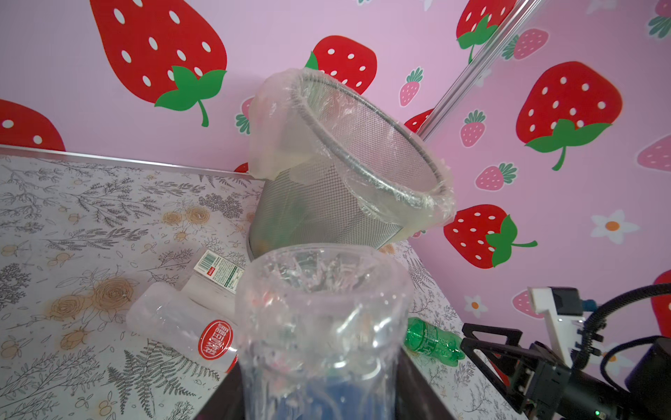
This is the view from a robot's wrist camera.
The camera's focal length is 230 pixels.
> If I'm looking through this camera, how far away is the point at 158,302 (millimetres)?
around 274 millimetres
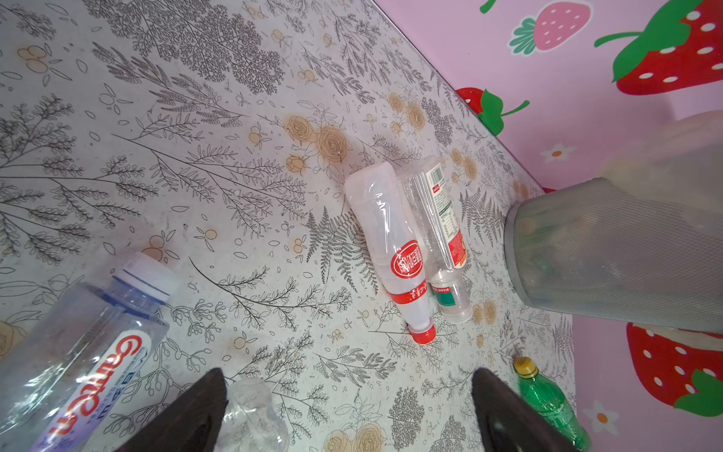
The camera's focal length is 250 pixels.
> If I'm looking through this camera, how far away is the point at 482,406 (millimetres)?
around 86 millimetres
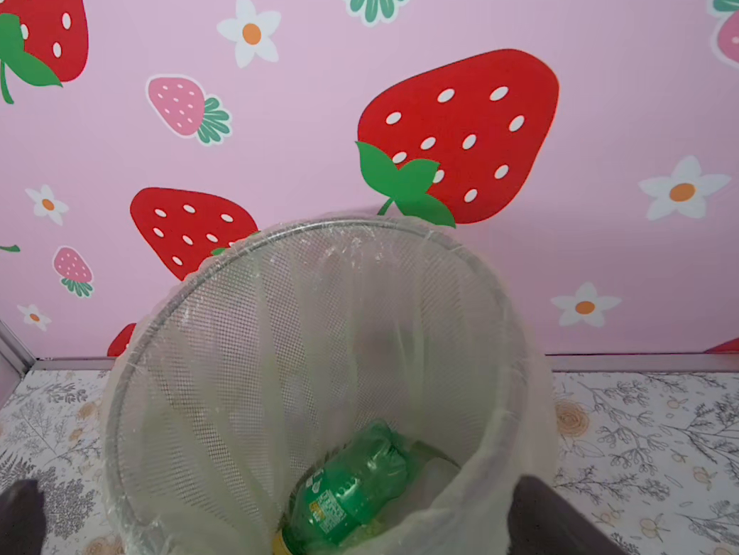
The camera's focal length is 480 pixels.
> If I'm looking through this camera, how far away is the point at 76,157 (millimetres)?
around 534 millimetres
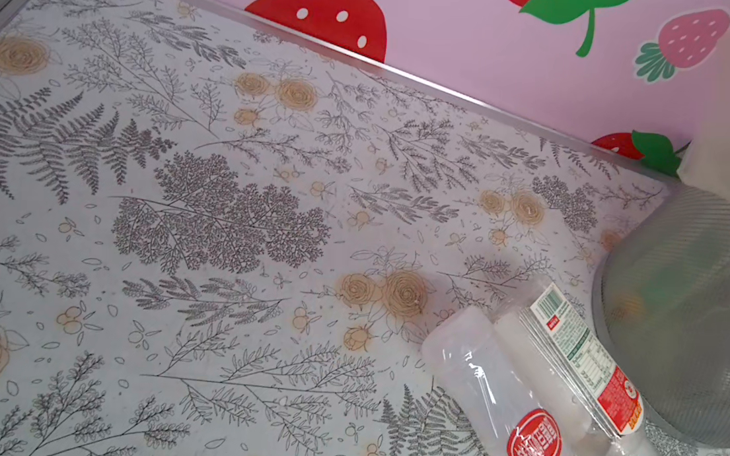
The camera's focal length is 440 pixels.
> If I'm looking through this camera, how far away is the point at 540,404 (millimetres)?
around 301 millimetres
